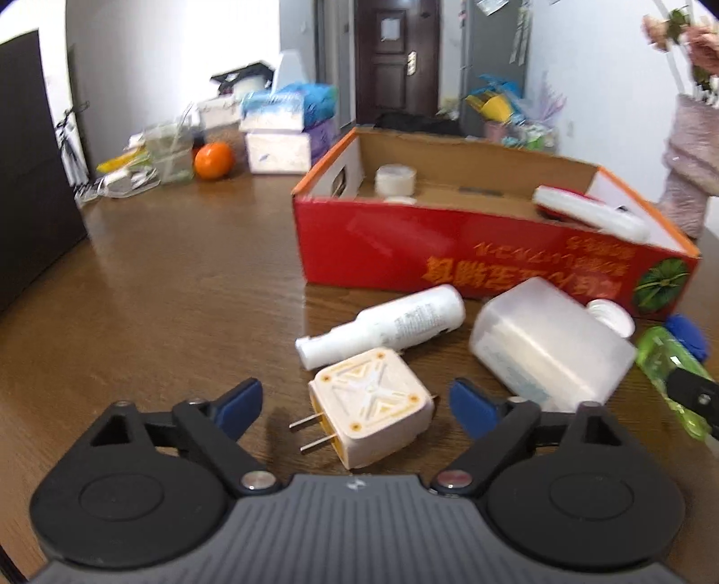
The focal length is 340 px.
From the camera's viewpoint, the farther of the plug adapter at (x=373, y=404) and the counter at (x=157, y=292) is the counter.
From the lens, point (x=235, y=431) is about 110 mm away.
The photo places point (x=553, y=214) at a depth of 339 mm.
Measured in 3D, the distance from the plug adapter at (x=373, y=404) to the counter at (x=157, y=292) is 219 mm.
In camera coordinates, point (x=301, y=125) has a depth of 402 mm.
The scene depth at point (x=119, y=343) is 201 mm.
